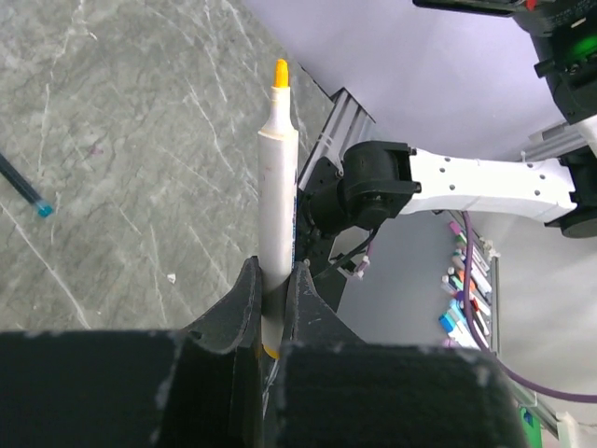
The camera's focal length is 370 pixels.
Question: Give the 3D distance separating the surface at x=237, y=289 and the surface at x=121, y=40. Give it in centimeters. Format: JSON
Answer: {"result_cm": 40.4}

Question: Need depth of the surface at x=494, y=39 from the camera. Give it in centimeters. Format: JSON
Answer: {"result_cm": 54.1}

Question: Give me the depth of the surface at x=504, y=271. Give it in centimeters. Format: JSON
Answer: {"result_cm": 98.3}

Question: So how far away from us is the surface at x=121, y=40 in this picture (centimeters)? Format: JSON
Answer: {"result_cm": 39.5}

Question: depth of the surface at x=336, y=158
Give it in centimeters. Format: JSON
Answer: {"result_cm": 58.5}

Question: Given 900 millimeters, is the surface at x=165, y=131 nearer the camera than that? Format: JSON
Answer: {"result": true}

